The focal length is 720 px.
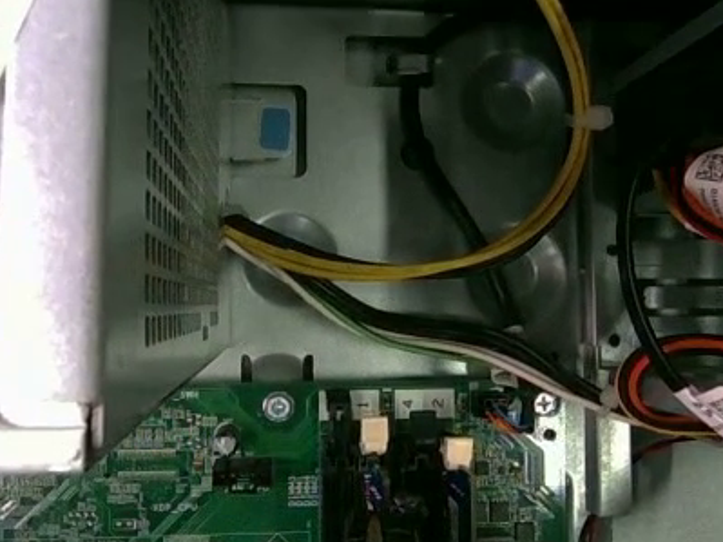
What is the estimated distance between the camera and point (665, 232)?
8.36 inches

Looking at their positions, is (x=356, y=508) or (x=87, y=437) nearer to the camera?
(x=87, y=437)

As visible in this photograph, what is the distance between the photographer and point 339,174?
0.681 ft

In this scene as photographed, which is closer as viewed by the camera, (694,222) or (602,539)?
(694,222)

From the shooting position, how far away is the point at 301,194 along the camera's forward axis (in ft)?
0.676

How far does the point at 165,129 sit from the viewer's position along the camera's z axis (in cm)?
8.4

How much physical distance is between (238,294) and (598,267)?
0.342 ft

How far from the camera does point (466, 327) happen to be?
19.8 centimetres

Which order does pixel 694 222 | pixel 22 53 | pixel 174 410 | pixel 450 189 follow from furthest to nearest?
pixel 450 189
pixel 174 410
pixel 694 222
pixel 22 53

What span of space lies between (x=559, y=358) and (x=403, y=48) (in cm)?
10.1

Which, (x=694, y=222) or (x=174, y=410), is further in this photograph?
(x=174, y=410)

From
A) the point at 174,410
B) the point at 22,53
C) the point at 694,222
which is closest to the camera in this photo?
the point at 22,53

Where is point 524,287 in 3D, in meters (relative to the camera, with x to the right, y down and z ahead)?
(0.048, 0.005, 0.212)

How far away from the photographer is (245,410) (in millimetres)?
191

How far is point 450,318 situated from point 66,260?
164 mm

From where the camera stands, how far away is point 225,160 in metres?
0.189

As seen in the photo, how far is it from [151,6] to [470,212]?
5.85 inches

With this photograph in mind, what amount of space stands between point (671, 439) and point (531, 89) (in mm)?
113

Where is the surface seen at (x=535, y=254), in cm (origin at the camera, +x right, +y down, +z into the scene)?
(5.1, -0.5, 21.3)

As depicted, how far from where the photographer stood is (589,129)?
0.509ft

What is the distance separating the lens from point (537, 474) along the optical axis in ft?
0.653

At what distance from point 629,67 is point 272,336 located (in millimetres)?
126

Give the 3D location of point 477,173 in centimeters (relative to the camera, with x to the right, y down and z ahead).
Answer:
(3.4, -2.9, 21.2)
